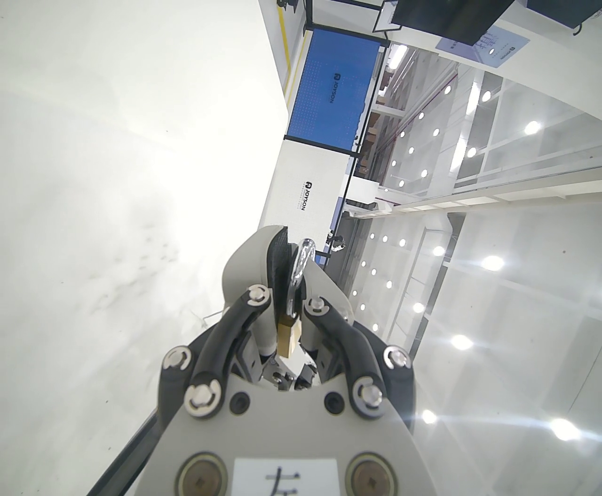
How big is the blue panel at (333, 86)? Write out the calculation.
Real size ≈ 146.4 cm
Edge pixels: (320, 147), (345, 34)
Apparent size = √((345 − 320)² + (147 − 34)²) = 116 px
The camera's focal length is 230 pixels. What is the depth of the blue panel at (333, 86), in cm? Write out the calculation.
Depth = focal length × real size ÷ apparent size = 230 × 146.4 ÷ 116 = 290.3 cm
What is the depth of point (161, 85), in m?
0.16
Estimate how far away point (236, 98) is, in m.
0.28
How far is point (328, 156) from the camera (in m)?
3.08
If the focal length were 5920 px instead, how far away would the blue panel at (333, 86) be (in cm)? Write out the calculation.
Depth = focal length × real size ÷ apparent size = 5920 × 146.4 ÷ 116 = 7471.4 cm
